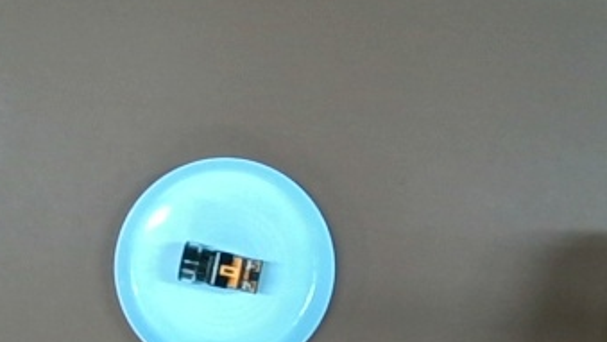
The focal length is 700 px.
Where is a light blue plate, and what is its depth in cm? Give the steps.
Pixel: (228, 205)
Edge pixels: (115, 267), (333, 267)
Size in the image = 333 - 115 = 218 px
Physical size ≈ 18.6 cm
Distance = focal length × physical size / size in the image = 700 × 18.6 / 218 = 59.7 cm
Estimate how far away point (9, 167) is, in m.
0.595
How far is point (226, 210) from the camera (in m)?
0.600
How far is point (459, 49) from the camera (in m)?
0.607
